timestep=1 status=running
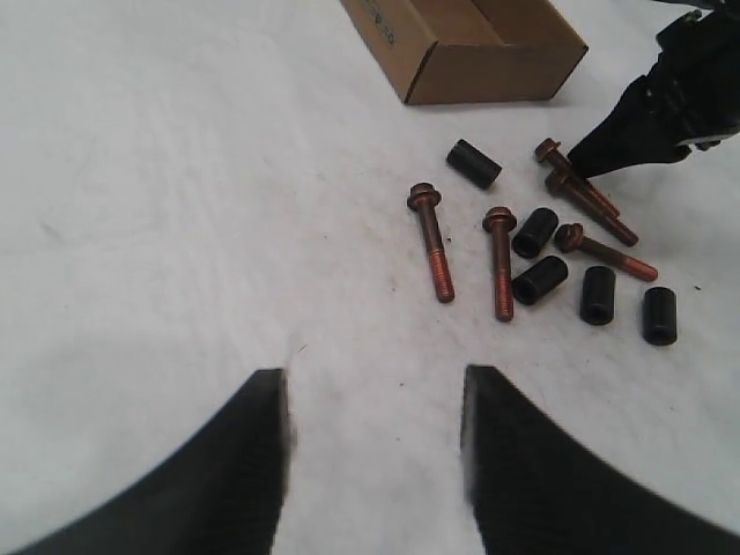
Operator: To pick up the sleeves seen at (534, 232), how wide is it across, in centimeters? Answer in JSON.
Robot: {"answer_cm": 1.8}
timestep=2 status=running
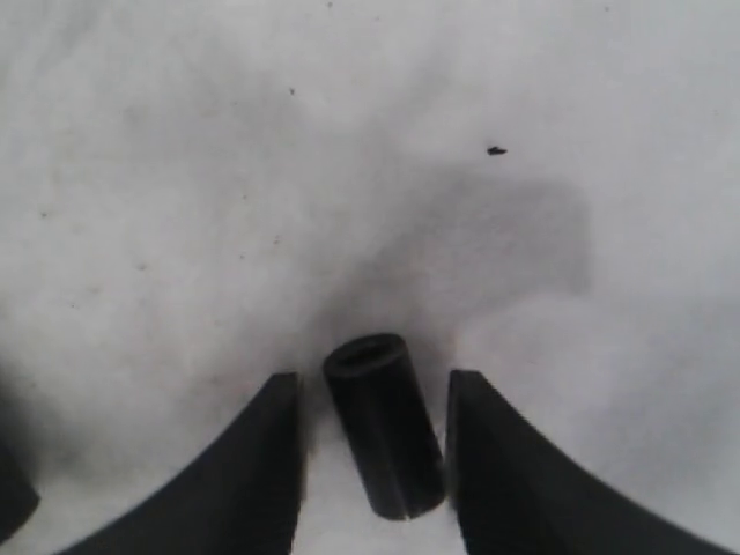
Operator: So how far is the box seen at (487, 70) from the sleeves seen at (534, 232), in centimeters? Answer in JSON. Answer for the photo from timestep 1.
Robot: {"answer_cm": 13.4}
